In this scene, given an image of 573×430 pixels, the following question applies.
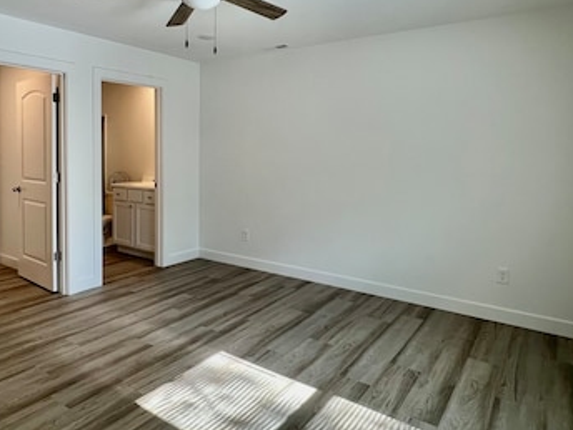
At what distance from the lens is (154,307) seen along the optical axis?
3.89 metres

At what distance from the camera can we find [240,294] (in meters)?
4.37

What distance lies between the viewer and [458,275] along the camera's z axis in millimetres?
4107

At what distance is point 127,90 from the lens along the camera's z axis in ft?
19.5

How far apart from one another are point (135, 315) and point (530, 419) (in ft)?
9.05

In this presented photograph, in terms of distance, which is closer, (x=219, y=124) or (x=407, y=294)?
(x=407, y=294)

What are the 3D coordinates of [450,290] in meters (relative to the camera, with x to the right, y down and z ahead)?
(1.40, 0.63, 4.16)

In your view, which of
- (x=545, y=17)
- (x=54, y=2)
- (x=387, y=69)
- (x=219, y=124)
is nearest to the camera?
(x=54, y=2)

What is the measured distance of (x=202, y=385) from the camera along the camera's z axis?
2.71 metres

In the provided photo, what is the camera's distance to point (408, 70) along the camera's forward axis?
404 cm

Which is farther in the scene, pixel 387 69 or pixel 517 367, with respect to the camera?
pixel 387 69

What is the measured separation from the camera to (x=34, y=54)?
3427 mm

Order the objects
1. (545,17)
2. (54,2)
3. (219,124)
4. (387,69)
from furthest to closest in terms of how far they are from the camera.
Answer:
(219,124) > (387,69) > (545,17) > (54,2)

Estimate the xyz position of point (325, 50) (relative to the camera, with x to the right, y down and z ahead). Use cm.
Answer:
(38, -170, 442)

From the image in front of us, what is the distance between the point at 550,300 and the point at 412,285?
1039mm

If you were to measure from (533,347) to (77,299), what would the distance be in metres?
3.72

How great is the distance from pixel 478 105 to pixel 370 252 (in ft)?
5.38

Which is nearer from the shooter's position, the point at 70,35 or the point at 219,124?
the point at 70,35

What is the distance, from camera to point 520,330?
12.6 ft

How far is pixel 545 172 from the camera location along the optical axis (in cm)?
366

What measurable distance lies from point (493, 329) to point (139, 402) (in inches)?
110

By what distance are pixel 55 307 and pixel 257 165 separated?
2531 millimetres

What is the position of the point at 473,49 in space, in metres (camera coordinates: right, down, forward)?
(1.54, -1.41, 3.76)
